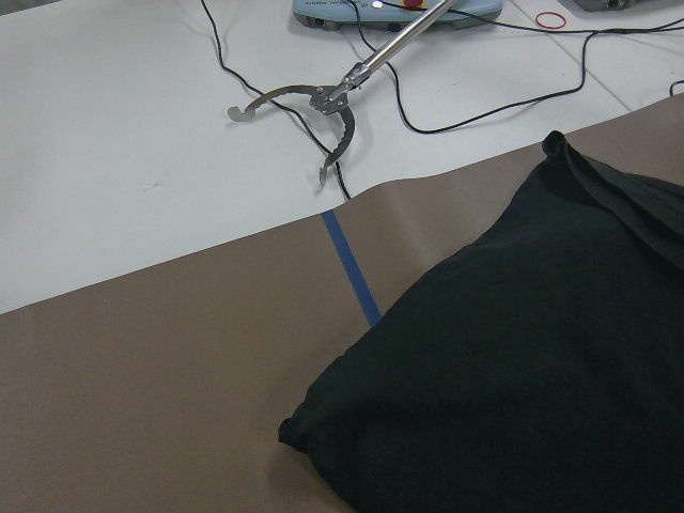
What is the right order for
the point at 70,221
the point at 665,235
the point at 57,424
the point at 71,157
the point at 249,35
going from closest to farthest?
1. the point at 57,424
2. the point at 665,235
3. the point at 70,221
4. the point at 71,157
5. the point at 249,35

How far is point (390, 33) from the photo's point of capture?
706 millimetres

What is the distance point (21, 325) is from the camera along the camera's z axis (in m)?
0.359

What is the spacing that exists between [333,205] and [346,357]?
0.839 ft

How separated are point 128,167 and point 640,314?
0.540 metres

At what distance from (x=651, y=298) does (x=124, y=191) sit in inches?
20.54

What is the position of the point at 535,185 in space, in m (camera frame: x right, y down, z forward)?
(0.151, -0.058, 0.389)

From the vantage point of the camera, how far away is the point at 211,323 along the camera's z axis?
350mm

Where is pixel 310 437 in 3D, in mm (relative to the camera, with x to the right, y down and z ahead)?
(-19, 104, 290)

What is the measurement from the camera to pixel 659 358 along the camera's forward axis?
0.309m

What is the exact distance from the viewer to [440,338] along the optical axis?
304 millimetres

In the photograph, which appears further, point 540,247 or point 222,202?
point 222,202

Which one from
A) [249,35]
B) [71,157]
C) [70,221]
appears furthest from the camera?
[249,35]

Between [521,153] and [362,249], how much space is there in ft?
0.547

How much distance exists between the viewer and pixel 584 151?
1.384 feet

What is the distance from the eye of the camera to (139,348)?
34.3 cm

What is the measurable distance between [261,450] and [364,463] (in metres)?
0.064

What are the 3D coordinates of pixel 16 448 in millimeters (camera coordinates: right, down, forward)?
(-205, 119, 310)

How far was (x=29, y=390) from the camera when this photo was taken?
33.1cm

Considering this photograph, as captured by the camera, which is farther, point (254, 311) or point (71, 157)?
point (71, 157)

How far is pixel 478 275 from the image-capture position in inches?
12.98

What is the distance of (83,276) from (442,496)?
407mm

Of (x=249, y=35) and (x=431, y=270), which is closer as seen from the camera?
(x=431, y=270)
